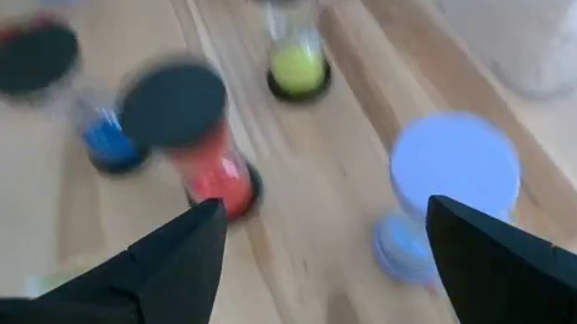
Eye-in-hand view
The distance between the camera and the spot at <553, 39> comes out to 28 cm.
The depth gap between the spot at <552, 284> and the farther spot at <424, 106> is 20 cm.
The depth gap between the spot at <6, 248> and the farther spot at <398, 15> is 5 cm.
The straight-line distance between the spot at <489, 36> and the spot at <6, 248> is 36 cm.
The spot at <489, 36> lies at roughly 29 cm from the camera.
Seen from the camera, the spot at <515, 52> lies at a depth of 28 cm.
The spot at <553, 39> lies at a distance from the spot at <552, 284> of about 28 cm.
